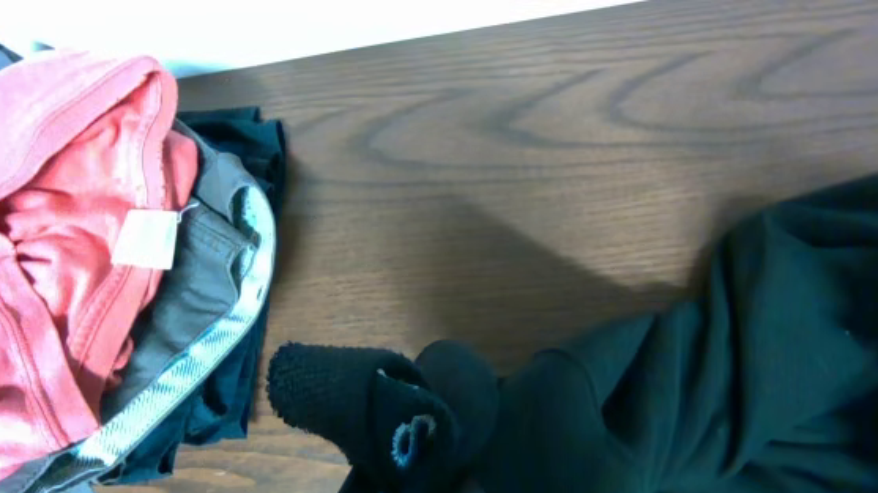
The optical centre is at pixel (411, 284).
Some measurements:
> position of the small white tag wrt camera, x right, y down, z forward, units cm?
(-14.7, -2.6, 28.2)
